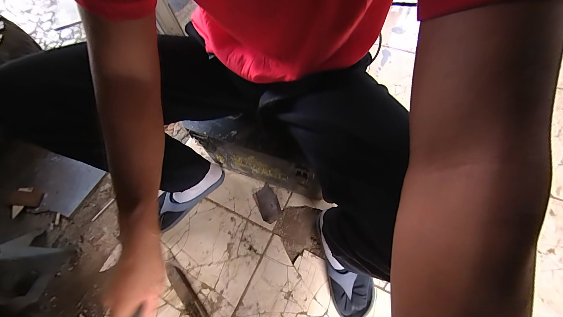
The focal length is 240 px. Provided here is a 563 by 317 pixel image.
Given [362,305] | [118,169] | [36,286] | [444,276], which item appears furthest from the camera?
[36,286]

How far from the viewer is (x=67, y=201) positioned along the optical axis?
0.723 metres

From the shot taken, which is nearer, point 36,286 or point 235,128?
point 235,128

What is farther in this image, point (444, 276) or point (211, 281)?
point (211, 281)

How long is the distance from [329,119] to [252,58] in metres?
0.149

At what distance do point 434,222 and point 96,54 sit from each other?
0.356 metres

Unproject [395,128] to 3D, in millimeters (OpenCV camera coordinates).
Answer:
(144, -38, 298)

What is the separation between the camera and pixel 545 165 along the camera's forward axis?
12.6 centimetres

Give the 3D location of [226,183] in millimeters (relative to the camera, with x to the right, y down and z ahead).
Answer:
(-165, 74, 704)

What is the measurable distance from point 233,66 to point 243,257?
0.472 meters

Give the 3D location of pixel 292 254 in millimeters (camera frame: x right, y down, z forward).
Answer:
(29, 250, 617)

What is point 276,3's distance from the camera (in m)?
0.255

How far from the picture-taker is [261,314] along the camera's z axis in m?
0.560

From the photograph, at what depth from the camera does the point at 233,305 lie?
0.573 meters

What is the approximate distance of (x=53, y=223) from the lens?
27.27 inches

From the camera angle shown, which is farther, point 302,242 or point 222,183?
point 222,183

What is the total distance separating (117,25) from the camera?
25.2 cm

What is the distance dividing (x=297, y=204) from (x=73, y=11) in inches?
54.09

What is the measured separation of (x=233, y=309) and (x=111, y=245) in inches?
15.52

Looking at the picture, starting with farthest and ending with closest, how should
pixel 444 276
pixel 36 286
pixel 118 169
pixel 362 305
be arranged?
pixel 36 286 > pixel 362 305 > pixel 118 169 > pixel 444 276

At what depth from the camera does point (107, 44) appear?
26.0 cm

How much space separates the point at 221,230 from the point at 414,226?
57.5 cm

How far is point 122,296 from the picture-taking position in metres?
0.313
